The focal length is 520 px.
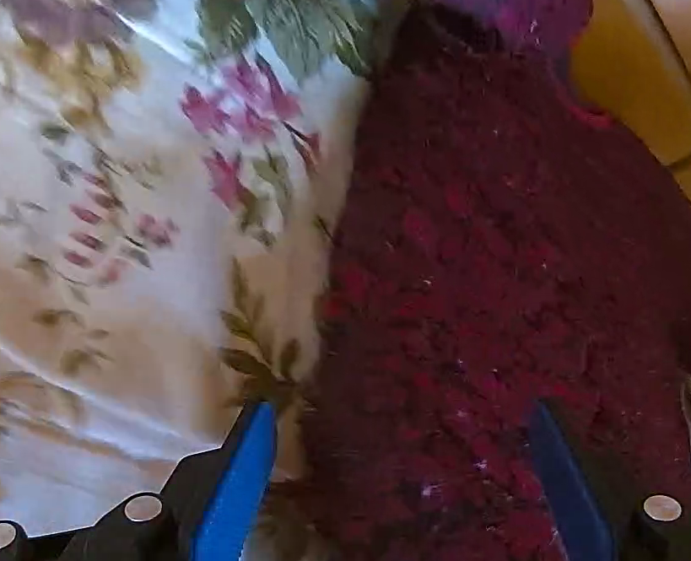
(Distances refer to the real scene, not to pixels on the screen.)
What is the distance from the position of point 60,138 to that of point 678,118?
64.9cm

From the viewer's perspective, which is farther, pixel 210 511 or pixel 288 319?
pixel 288 319

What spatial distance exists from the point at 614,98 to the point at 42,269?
1.958 feet

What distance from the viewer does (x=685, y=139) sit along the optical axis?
55.2 centimetres

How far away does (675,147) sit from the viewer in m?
0.568

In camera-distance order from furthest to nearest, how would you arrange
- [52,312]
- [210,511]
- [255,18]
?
1. [255,18]
2. [52,312]
3. [210,511]

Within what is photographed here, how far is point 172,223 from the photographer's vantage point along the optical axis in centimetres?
15.2

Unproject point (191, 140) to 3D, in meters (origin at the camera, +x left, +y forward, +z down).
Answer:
(0.054, 0.170, -0.048)

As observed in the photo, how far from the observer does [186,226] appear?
0.510 ft

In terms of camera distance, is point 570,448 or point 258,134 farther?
point 258,134

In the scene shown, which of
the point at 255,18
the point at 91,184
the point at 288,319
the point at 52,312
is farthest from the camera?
the point at 255,18

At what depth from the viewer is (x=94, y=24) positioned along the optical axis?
0.503ft

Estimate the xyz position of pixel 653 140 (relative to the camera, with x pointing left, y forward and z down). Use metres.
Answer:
(-0.389, 0.564, -0.181)

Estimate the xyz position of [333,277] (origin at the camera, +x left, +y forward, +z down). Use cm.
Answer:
(0.4, 18.3, -0.1)

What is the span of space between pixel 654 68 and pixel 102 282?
1.905ft

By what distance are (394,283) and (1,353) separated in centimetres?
12.6

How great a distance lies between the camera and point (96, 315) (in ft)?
0.413

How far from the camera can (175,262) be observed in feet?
0.485

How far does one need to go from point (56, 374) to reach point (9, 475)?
0.093 feet

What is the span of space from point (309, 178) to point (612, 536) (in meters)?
0.164

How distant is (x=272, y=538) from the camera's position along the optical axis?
0.132 m

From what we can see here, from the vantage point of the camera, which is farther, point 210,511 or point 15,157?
point 15,157

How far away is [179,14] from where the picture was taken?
18.1cm
